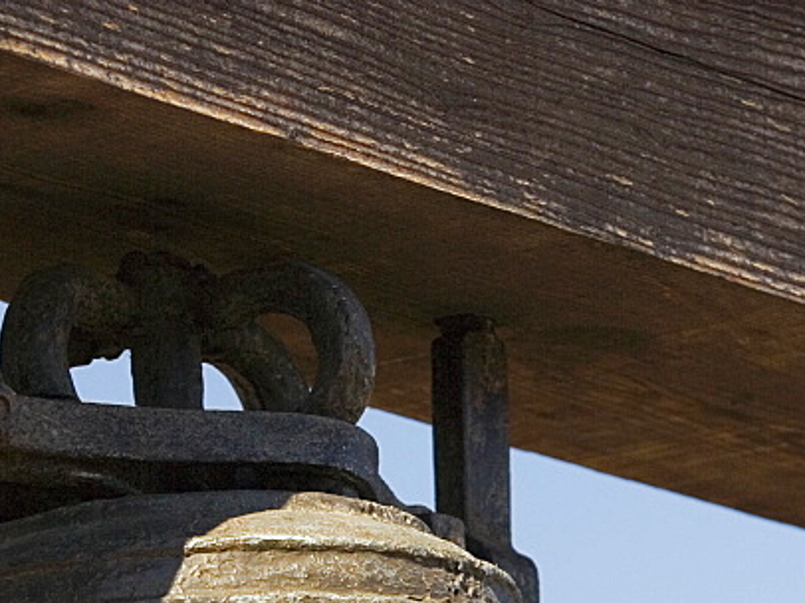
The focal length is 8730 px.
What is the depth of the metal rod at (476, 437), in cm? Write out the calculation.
Endpoints: (468, 317), (474, 554)
Real size ~ 9.1 cm
Size in the image = sqrt((474 - 468)**2 + (554 - 317)**2) = 237 px
Distance from the camera = focal length * real size / size in the image = 8730 * 9.1 / 237 = 335.2 cm
